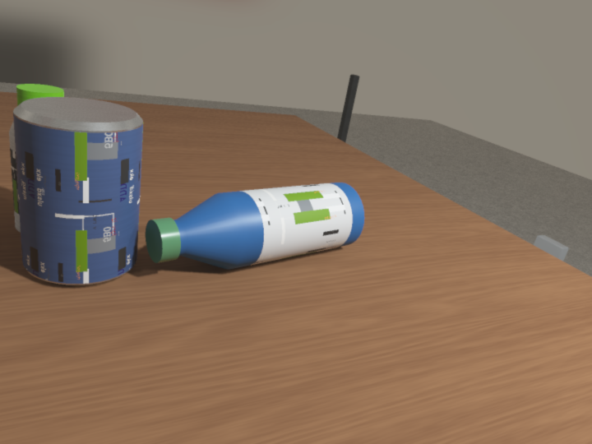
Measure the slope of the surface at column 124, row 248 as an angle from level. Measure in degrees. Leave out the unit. 90
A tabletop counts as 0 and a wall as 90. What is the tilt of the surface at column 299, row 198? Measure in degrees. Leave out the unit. 25
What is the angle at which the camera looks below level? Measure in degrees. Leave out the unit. 23
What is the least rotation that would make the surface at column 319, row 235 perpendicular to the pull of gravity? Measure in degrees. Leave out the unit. 88
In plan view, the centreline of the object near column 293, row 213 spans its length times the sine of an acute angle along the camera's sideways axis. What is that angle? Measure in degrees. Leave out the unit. 48
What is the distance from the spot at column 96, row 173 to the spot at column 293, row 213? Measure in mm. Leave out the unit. 145
